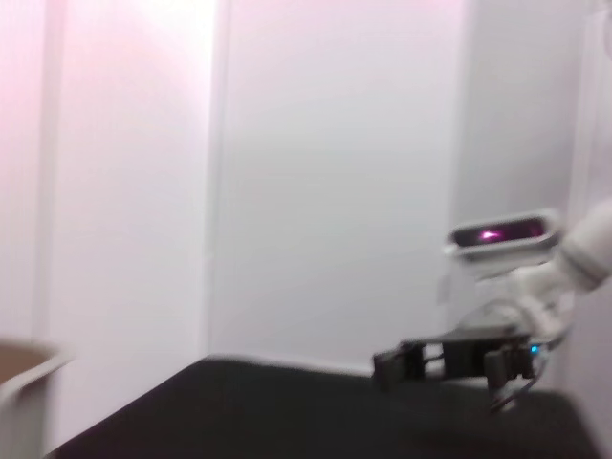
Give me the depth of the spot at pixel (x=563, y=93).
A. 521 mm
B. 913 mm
B
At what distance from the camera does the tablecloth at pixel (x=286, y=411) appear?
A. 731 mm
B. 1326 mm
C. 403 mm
A
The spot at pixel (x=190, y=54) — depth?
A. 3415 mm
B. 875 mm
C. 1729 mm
B
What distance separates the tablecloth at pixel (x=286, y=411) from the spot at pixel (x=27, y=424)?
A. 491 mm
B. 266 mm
A
